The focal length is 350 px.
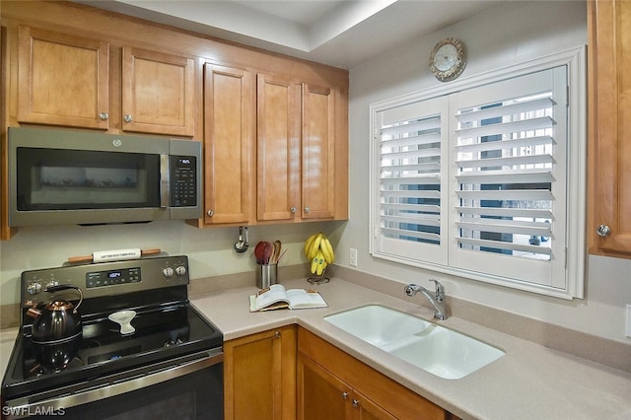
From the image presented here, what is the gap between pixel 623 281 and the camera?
1229mm

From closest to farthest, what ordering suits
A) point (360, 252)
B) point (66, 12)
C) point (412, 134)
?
point (66, 12)
point (412, 134)
point (360, 252)

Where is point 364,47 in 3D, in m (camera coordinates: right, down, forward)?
(0.28, -0.93, 2.02)

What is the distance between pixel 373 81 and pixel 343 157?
51 cm

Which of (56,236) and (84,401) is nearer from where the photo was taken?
(84,401)

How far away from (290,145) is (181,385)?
1369 millimetres

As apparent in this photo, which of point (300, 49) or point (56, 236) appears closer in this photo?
point (56, 236)

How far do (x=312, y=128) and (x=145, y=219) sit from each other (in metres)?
1.11

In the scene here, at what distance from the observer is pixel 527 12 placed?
1460mm

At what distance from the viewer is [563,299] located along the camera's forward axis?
1.38 m

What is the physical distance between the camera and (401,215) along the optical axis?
2.04m

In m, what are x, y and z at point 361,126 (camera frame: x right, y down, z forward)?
(0.30, -0.55, 2.30)

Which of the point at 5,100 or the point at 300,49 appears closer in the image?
the point at 5,100

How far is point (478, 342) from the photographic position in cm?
151

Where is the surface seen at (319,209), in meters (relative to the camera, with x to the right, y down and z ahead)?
(0.03, 0.00, 2.28)

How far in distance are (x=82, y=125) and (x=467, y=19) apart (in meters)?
1.83

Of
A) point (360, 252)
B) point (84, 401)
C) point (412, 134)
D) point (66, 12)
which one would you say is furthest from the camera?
point (360, 252)

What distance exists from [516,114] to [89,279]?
2106mm

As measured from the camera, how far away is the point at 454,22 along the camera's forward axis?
1706mm

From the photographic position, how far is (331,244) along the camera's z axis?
2.58m

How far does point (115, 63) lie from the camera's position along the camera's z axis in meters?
1.62

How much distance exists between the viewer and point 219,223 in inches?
74.5

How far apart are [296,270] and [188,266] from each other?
77 centimetres
